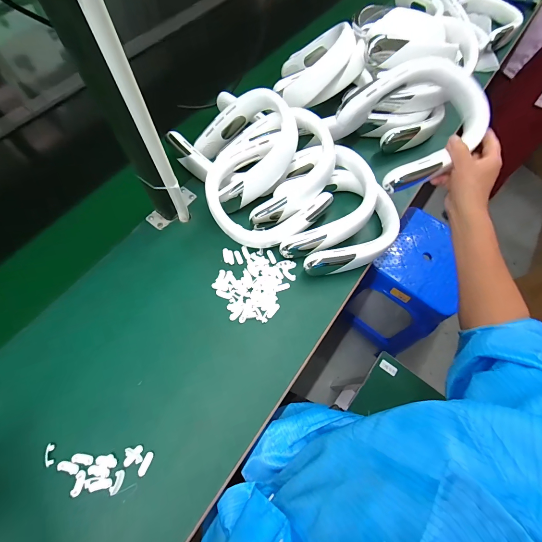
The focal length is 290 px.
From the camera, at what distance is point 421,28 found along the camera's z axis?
553mm

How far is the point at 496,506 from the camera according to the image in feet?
0.464

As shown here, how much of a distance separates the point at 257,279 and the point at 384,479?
0.326 m

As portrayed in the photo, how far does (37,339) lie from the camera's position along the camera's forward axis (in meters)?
0.447

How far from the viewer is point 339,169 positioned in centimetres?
54.8

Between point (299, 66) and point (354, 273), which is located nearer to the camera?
point (354, 273)

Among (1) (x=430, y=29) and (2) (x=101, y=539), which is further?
(1) (x=430, y=29)

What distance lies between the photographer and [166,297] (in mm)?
490

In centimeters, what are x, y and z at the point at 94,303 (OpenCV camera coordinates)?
(-29.4, 5.4, 47.5)

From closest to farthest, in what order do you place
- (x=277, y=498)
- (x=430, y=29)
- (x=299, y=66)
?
1. (x=277, y=498)
2. (x=430, y=29)
3. (x=299, y=66)

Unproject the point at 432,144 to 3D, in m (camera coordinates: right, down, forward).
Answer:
(0.374, -0.293, 0.661)

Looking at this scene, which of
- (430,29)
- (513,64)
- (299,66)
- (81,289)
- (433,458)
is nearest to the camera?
(433,458)

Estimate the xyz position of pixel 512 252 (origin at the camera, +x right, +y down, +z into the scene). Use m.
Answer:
(1.360, -0.104, 1.608)

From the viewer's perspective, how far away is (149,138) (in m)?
0.380

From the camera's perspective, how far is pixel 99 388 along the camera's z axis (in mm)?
426

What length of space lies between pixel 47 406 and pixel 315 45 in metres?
0.861

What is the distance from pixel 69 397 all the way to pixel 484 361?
564 millimetres

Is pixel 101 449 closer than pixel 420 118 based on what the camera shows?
Yes

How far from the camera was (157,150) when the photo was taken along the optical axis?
401 mm

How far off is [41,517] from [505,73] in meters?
1.841

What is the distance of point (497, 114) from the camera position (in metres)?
1.263

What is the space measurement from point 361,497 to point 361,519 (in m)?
0.016

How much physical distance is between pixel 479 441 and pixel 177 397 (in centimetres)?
37.1
